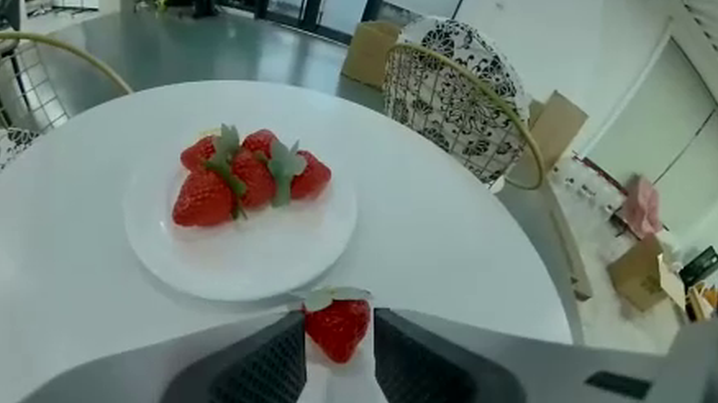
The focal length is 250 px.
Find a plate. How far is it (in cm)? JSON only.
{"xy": [269, 253], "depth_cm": 13.1}
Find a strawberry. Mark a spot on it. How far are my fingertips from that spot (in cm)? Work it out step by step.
Where the fingertips would meet: pixel (357, 304), depth ≈ 11.0 cm
Strawberry: pixel (248, 167), depth ≈ 14.1 cm
Ahead = object depth - fingertip depth = 14.1 - 11.0 = 3.1 cm
Right of the fingertips ≈ -6.3 cm
Down from the fingertips ≈ -6.7 cm
Straight-line distance = sqrt(ahead^2 + right^2 + down^2) = sqrt(3.1^2 + (-6.3)^2 + (-6.7)^2) = 9.7 cm
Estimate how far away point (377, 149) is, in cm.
25.6
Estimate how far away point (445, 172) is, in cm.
26.3
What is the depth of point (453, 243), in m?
0.19
